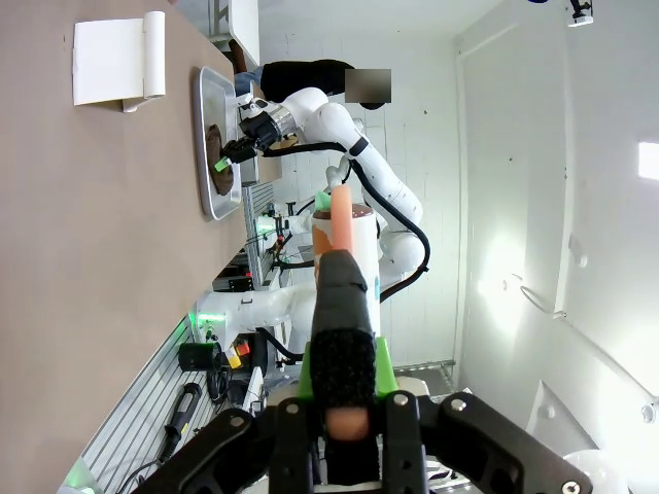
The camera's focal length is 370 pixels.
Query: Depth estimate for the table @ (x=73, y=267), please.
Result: 32.8 centimeters
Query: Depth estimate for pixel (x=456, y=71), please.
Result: 370.7 centimeters
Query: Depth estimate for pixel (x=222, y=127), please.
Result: 93.7 centimeters
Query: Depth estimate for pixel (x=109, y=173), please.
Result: 40.2 centimeters
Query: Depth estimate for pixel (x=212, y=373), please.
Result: 109.6 centimeters
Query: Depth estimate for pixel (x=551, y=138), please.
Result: 220.7 centimeters
